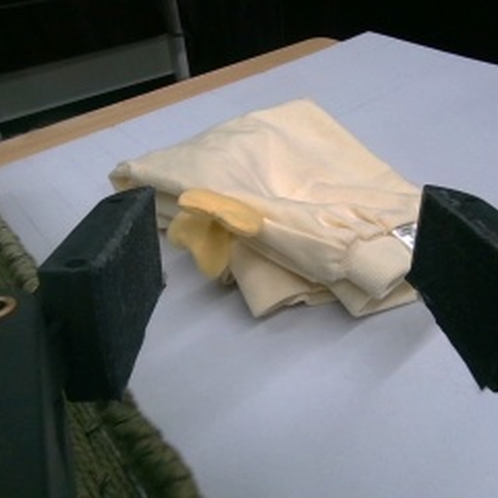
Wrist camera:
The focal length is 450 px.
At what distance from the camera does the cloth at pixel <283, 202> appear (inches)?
9.6 in
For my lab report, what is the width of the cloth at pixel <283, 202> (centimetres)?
17.3 cm
